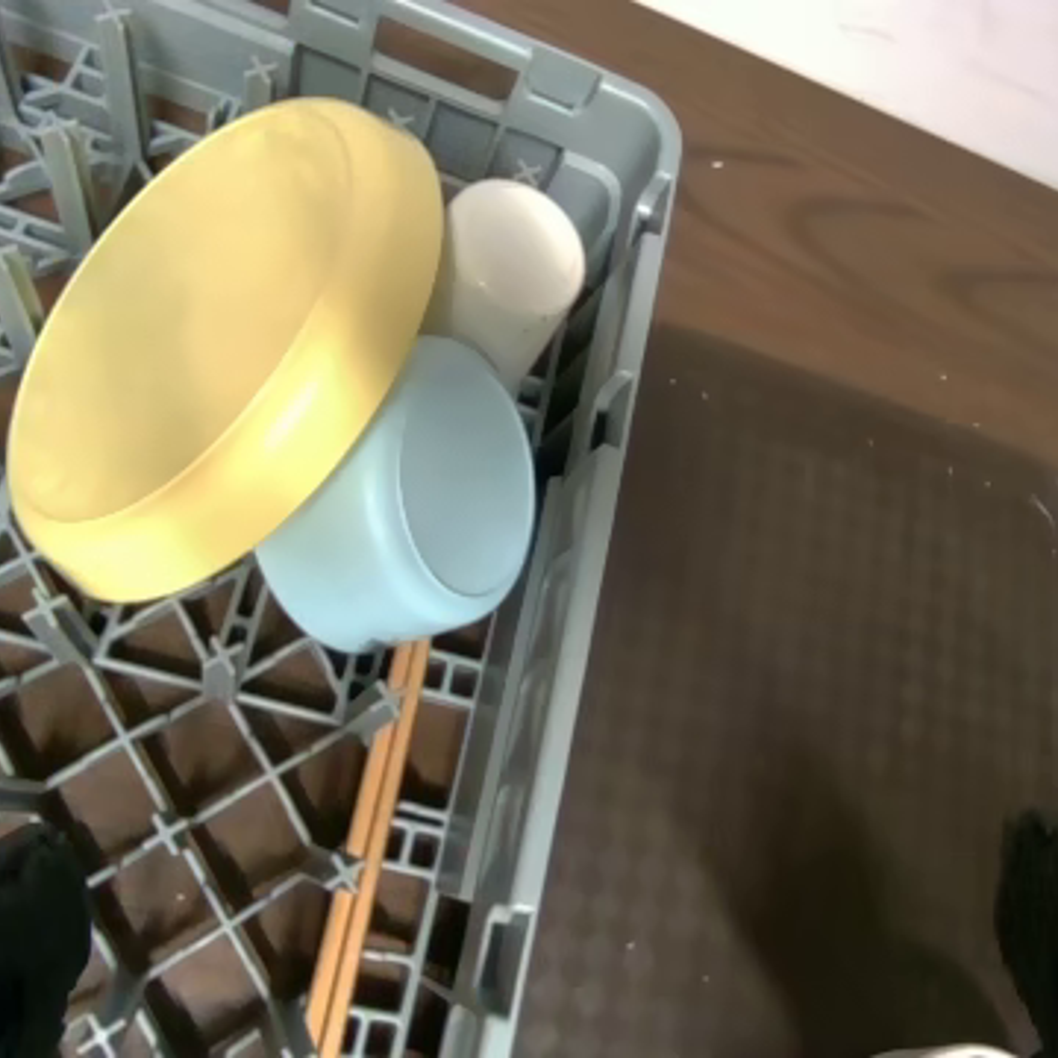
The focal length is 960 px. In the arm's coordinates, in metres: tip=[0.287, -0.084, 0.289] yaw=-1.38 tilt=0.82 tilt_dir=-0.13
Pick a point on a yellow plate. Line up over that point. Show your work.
Yellow plate: at (218, 336)
Where the gripper would land: (273, 845)
Error right in the image ≈ -0.039 m
Error up in the image ≈ 0.140 m
Image right, in the arm's axes = (cos(yaw), sin(yaw)) = (cos(-1.38), sin(-1.38)) = (0.190, -0.982)
Image up, in the arm's axes = (-sin(yaw), cos(yaw)) = (0.982, 0.190)
Move = error right × image right + error up × image up = -0.039 × (0.190, -0.982) + 0.140 × (0.982, 0.190) = (0.130, 0.065) m
Goal = tip + move = (0.287, -0.084) + (0.130, 0.065) = (0.417, -0.019) m
Distance to move = √(0.130² + 0.065²) = 0.145 m
Lined up to begin with (within 0.02 m)? 0.145 ≥ 0.02, so no
